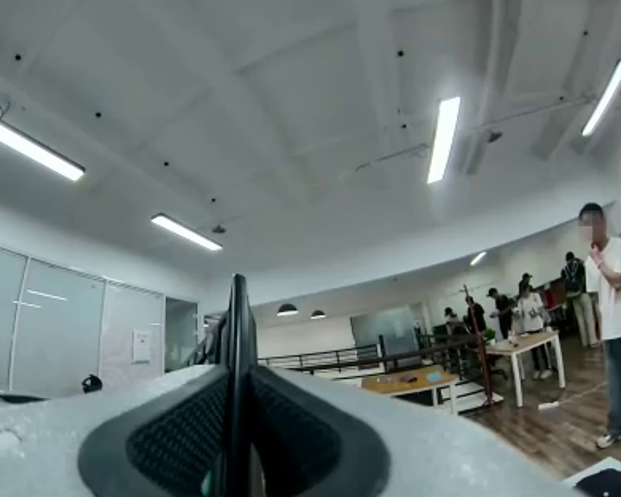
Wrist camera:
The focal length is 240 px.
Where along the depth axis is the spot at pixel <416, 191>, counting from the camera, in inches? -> ~160 in
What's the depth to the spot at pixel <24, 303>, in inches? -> ~53 in
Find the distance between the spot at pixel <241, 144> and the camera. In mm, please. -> ~2735 mm
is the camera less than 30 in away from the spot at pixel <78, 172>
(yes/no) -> No
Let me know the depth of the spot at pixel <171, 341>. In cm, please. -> ~328 cm
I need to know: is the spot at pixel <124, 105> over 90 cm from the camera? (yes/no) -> Yes
